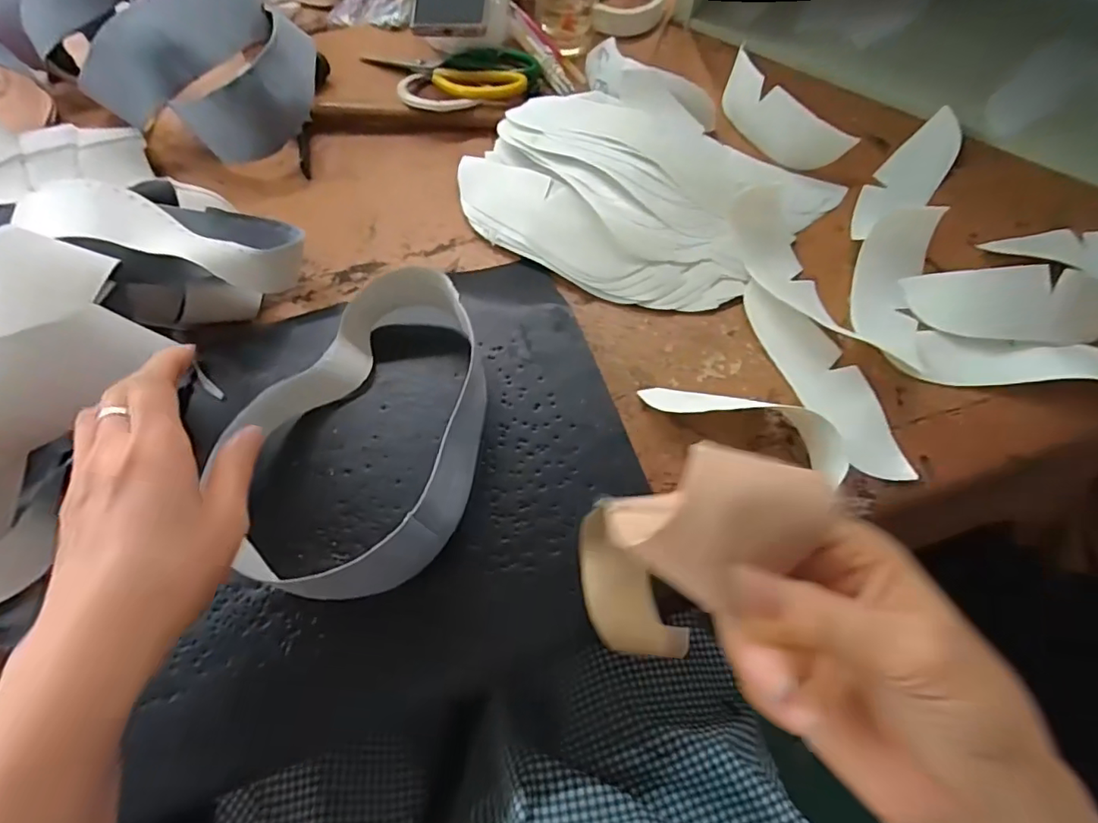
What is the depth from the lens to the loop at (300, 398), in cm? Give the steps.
Opposite edges: (378, 276), (378, 594)
Physical size across the view ≈ 22.0 cm
Apparent size = 594 − 276 = 318 px
Focal length ≈ 550 px
Distance = focal length × physical size / apparent size = 550 × 22.0 / 318 = 38.1 cm
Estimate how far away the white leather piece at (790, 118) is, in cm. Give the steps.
Opposite edges: (737, 51), (856, 145)
Physical size across the view ≈ 14.7 cm
Apparent size = √((856 − 737)² + (145 − 51)²) = 152 px
Distance = focal length × physical size / apparent size = 550 × 14.7 / 152 = 53.2 cm
